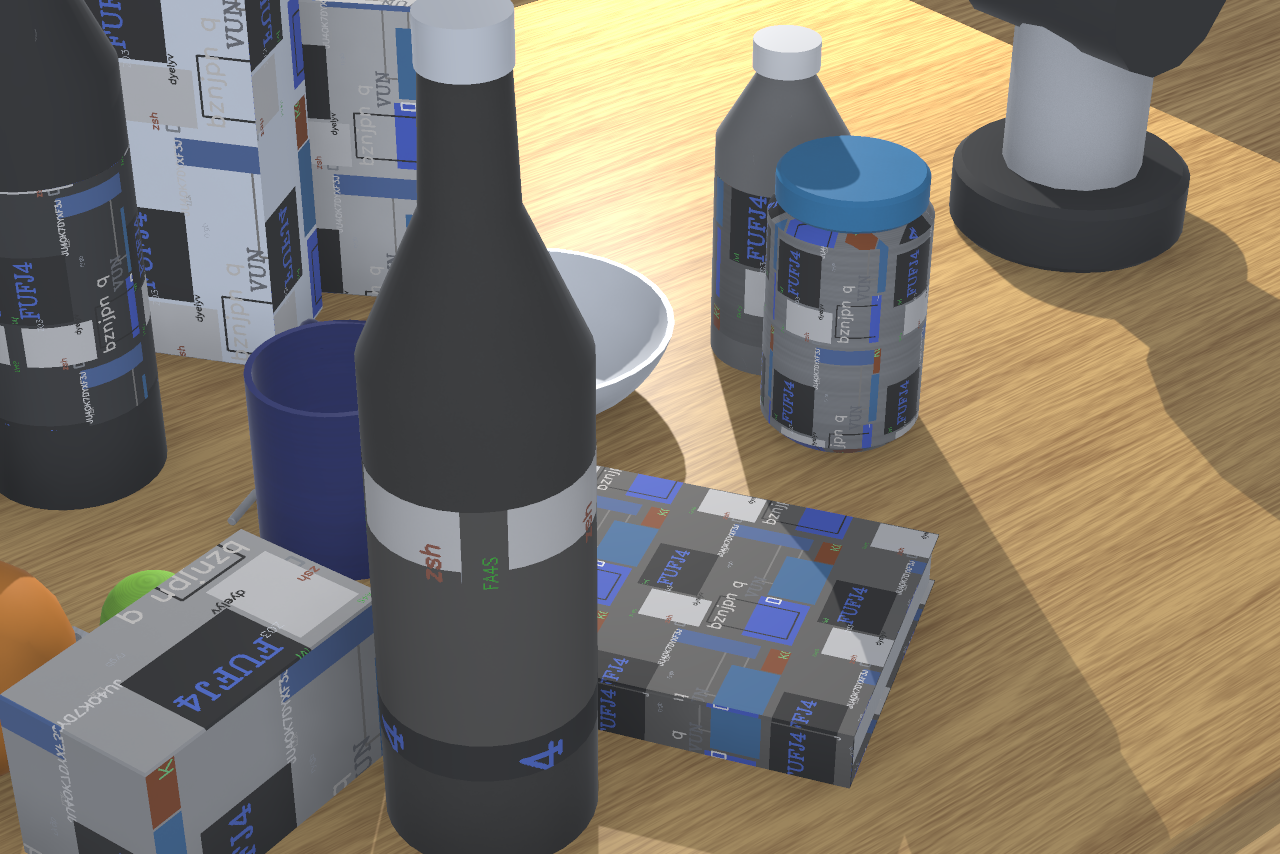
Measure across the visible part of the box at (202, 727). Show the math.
Real span: about 9.7 cm
Edge pixels: (122, 610), (280, 840)
Span in the image = sqrt((280 - 122)^2 + (840 - 610)^2) = 279 px
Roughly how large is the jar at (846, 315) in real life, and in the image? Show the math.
Real span: about 13.7 cm
Edge pixels: (841, 452), (854, 136)
Span in the image = sqrt((854 - 841)^2 + (452 - 136)^2) = 316 px
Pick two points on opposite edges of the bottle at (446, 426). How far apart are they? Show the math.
Real span: about 7.4 cm
Edge pixels: (359, 428), (595, 425)
Span in the image = sqrt((595 - 359)^2 + (428 - 425)^2) = 236 px
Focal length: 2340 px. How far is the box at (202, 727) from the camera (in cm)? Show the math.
Depth = focal length * real span / span in the image = 2340 * 9.7 / 279 = 81.4 cm
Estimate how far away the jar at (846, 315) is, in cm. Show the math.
Depth = focal length * real span / span in the image = 2340 * 13.7 / 316 = 101.4 cm
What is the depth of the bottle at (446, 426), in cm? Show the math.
Depth = focal length * real span / span in the image = 2340 * 7.4 / 236 = 73.4 cm
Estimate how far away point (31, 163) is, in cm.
90.0
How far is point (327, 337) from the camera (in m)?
0.97
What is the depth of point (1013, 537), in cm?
97.4
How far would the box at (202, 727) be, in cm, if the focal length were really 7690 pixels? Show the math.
Depth = focal length * real span / span in the image = 7690 * 9.7 / 279 = 267.4 cm
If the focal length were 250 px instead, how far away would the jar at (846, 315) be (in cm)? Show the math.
Depth = focal length * real span / span in the image = 250 * 13.7 / 316 = 10.8 cm
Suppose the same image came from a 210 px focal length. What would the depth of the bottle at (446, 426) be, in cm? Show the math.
Depth = focal length * real span / span in the image = 210 * 7.4 / 236 = 6.6 cm
